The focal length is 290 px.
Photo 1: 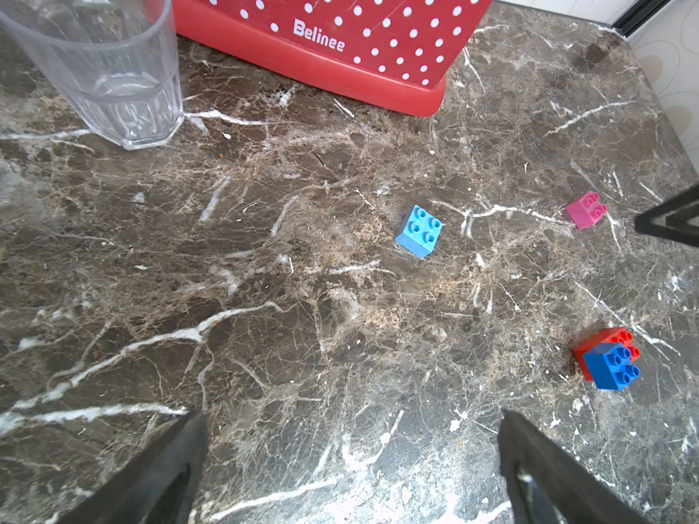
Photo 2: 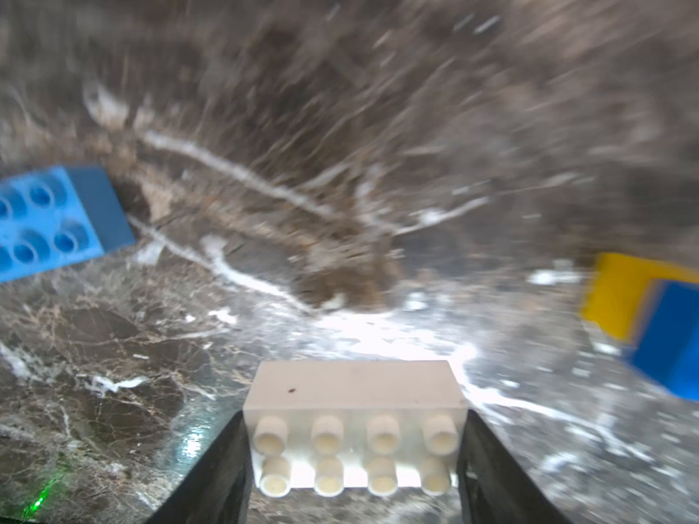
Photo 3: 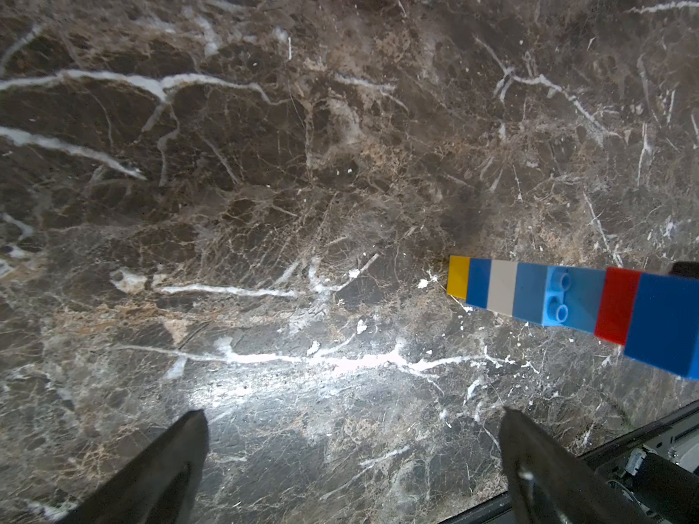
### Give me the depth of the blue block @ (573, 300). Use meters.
0.15m.

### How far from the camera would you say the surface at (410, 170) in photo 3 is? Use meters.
0.23m.

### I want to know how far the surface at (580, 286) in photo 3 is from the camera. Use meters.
0.15m.

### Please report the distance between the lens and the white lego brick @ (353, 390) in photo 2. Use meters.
0.09m.

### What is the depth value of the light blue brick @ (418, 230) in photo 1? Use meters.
0.26m.

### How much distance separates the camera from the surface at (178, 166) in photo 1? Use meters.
0.23m.

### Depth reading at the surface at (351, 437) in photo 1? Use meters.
0.22m.

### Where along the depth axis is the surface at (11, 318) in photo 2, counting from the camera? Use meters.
0.14m.

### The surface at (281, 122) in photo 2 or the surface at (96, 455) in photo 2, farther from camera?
The surface at (96, 455) in photo 2.

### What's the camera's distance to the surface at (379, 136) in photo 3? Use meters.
0.22m.

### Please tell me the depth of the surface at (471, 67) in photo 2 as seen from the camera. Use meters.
0.12m.

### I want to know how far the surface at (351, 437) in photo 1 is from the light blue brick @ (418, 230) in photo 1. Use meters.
0.17m.

